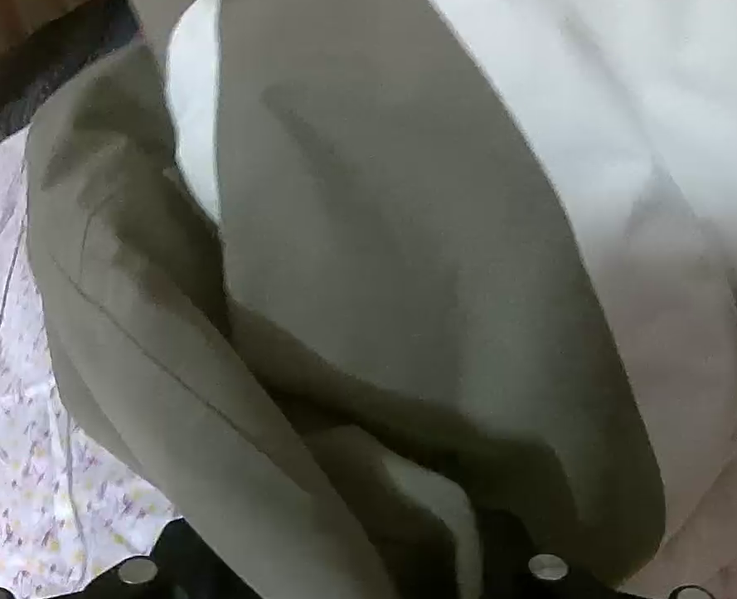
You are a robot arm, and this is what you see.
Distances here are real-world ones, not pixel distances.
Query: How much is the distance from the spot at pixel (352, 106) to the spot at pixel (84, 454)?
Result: approx. 15.4cm
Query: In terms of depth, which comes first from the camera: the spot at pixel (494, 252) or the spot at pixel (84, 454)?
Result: the spot at pixel (494, 252)
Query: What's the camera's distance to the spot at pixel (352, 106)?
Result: approx. 10.2cm
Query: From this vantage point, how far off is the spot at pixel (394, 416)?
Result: approx. 9.9cm
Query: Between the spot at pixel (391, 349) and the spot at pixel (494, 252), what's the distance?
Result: approx. 2.7cm
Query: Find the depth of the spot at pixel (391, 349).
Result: approx. 9.9cm
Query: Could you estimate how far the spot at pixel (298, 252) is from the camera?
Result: approx. 10.3cm
